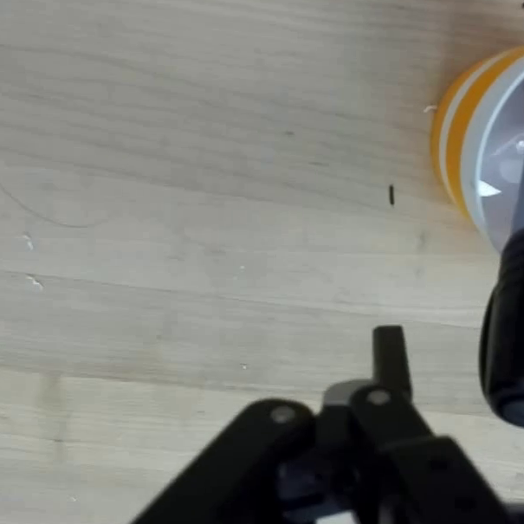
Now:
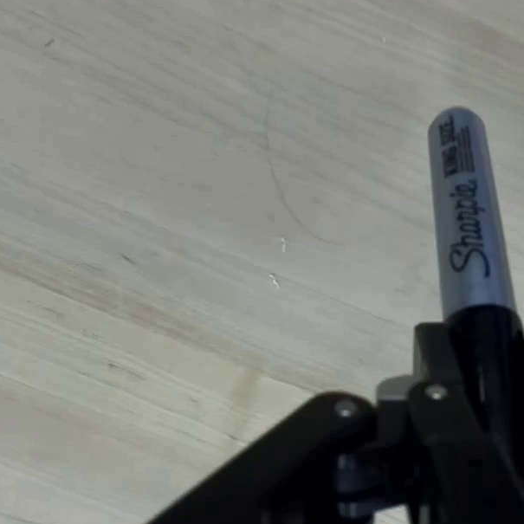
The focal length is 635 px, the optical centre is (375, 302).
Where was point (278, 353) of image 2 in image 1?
[70, 351]
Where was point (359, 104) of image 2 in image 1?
[49, 64]
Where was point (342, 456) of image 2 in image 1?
on the gripper
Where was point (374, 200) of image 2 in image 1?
[109, 169]
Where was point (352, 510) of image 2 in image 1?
on the gripper
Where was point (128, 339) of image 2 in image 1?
out of view
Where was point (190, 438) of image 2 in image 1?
[15, 452]
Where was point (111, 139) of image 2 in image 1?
out of view
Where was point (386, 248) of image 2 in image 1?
[142, 216]
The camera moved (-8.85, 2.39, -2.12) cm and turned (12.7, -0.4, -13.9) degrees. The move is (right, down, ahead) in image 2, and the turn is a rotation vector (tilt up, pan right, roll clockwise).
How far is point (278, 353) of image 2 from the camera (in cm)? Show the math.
Same point in image 1: (70, 351)
Lens distortion: small
With the camera's turn undone = (70, 351) rotated by (-12.7, 0.4, 13.9) degrees = (46, 418)
Shift in x = 46 − 278 = -232 px
Pixels from centre = 46 − 375 = -329 px
Depth = (focal length × move right − pixels from centre × move ahead) / shift = (635 × (-8.85) − (-329) × (-2.12)) / (-232) = (-5619.75 − 697.48) / (-232) = -6317.23 / (-232) = 27.2 cm
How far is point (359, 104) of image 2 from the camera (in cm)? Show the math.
Same point in image 1: (49, 64)
Lens distortion: small
With the camera's turn undone = (49, 64) rotated by (-12.7, 0.4, 13.9) degrees = (122, 149)
Shift in x = 122 − 359 = -237 px
Pixels from centre = 122 − 375 = -253 px
Depth = (focal length × move right − pixels from centre × move ahead) / shift = (635 × (-8.85) − (-253) × (-2.12)) / (-237) = (-5619.75 − 536.36) / (-237) = -6156.11 / (-237) = 26.0 cm
